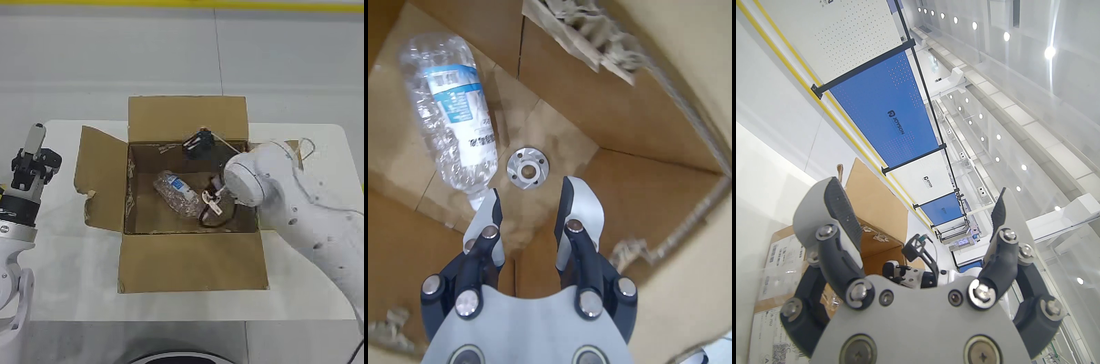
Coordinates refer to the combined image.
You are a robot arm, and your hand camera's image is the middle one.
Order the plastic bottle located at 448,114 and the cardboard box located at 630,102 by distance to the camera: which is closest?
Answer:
cardboard box
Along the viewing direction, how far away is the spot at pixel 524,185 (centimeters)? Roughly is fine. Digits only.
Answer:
24
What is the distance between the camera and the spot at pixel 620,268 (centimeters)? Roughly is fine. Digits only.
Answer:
13
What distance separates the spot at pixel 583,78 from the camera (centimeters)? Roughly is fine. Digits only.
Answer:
11
